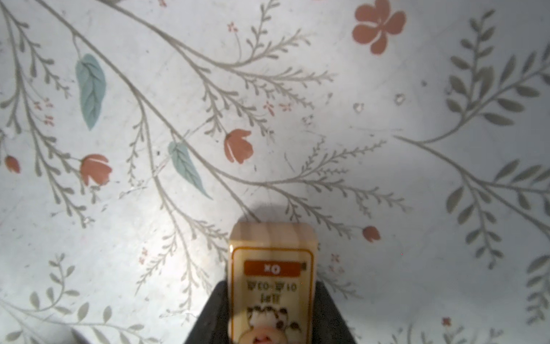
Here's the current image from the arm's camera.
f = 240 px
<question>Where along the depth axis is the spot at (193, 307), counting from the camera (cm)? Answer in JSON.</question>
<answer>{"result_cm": 10.1}</answer>
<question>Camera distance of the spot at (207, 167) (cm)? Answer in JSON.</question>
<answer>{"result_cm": 8.9}</answer>
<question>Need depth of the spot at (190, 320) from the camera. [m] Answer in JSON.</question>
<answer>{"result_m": 0.102}</answer>
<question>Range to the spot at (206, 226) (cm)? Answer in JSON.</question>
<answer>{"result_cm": 9.4}</answer>
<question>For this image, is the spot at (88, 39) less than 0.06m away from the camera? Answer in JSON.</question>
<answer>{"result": false}</answer>
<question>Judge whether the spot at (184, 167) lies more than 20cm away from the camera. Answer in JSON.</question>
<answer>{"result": false}</answer>
